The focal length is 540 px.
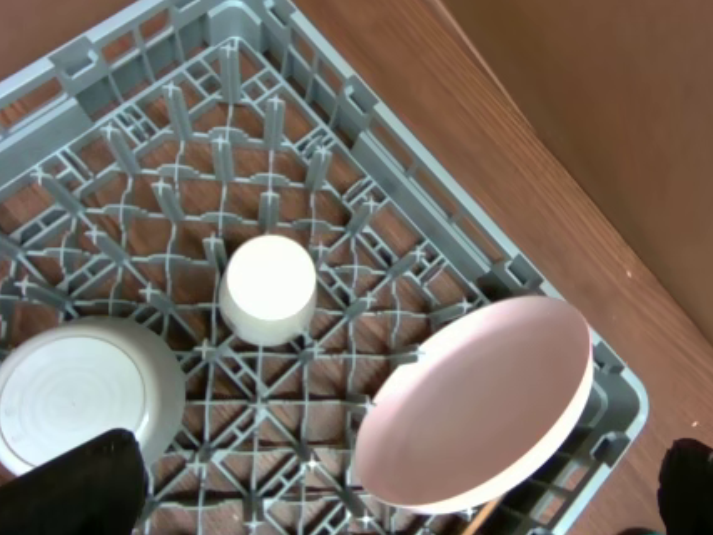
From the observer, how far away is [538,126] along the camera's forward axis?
57.0cm

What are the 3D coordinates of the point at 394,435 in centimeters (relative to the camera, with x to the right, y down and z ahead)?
(2.8, 12.0, 38.7)

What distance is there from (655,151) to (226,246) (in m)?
0.388

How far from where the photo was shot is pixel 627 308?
1.768 ft

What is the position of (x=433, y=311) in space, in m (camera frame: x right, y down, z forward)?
(0.070, 0.040, 0.485)

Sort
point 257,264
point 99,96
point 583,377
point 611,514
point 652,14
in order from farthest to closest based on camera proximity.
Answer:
point 611,514 → point 99,96 → point 652,14 → point 257,264 → point 583,377

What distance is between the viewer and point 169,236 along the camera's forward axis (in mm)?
458

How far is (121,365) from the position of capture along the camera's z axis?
35.3 centimetres

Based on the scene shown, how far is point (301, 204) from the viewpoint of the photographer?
19.09 inches

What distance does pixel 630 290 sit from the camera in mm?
544

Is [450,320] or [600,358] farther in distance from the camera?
[450,320]

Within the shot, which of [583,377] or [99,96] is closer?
[583,377]

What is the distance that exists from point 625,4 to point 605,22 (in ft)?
0.082

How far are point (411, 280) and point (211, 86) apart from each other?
0.245 m

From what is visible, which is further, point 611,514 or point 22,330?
point 611,514

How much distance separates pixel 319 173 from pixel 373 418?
213 millimetres

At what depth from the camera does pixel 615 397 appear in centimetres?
43.2

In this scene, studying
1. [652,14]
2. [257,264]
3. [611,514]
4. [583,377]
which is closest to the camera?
[583,377]

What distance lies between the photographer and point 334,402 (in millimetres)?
450

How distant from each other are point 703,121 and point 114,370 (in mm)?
471

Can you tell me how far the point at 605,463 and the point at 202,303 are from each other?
0.339 metres

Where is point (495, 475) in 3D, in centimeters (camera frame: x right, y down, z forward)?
(7.5, 11.2, 28.5)

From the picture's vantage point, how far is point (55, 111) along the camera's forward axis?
1.368ft
